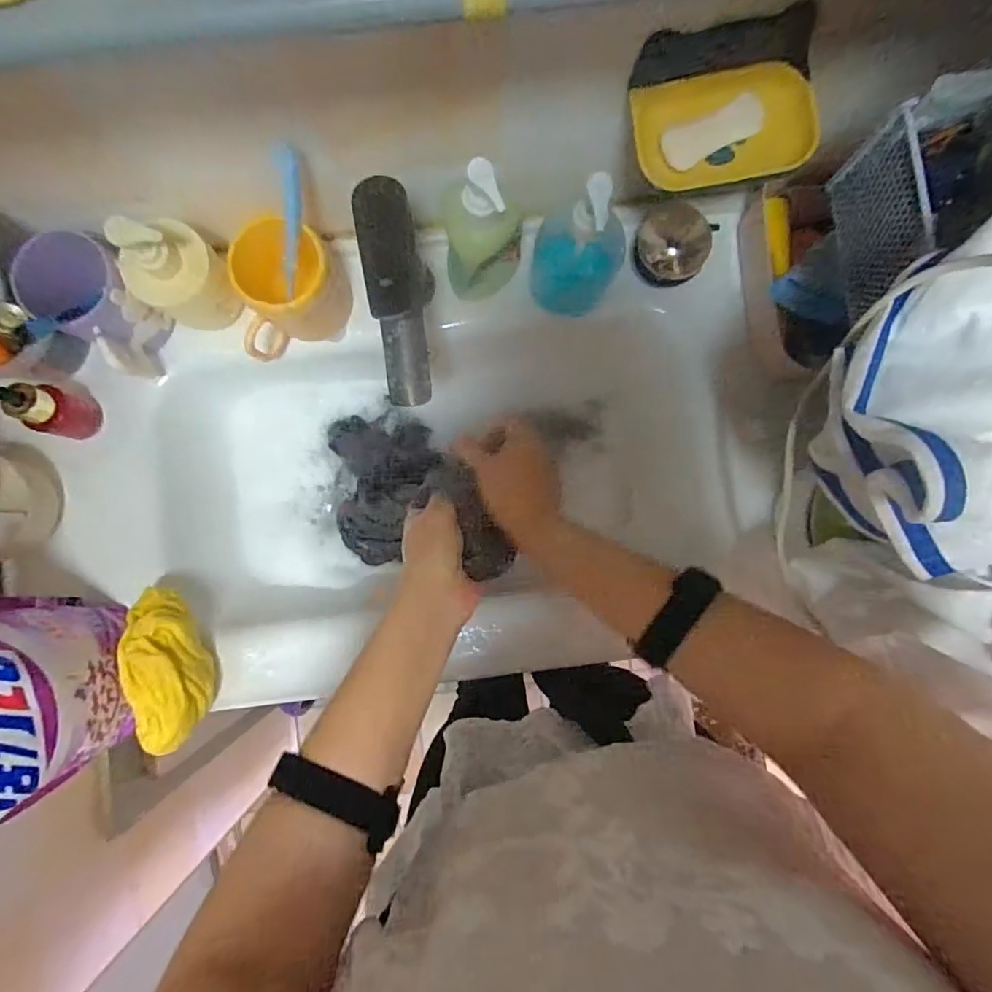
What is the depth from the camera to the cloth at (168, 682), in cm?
52.8
